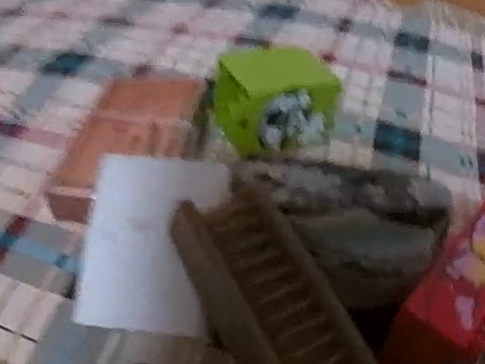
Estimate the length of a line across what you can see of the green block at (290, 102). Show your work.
True size ≈ 4.9 cm
Opposite edges: (212, 102), (338, 102)
Size in pixels = 338 - 212 = 126 px
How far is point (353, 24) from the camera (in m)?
0.287
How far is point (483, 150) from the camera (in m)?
0.219
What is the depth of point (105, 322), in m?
0.117
